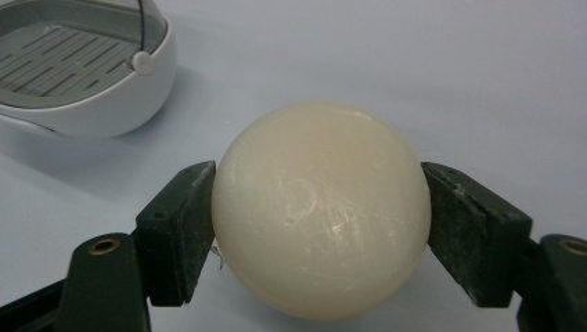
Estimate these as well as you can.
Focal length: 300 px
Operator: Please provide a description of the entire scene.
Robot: A smooth, rounded, cream-coloured object is positioned between two dark gripper fingers above a plain pale surface. In the upper left corner, part of a white container with a slotted grey insert and a thin dark handle is visible.
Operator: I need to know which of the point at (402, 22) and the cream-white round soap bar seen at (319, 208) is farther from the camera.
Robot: the point at (402, 22)
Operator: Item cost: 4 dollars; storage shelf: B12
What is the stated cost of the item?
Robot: 4 dollars
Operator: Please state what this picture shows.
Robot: The picture shows a round, cream-coloured object between the dark fingers of a gripper, with a partly visible white container with a slotted insert nearby on a pale surface.
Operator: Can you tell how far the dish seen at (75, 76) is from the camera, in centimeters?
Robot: roughly 15.2cm
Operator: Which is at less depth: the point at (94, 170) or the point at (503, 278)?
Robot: the point at (503, 278)
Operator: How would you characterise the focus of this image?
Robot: Slightly soft
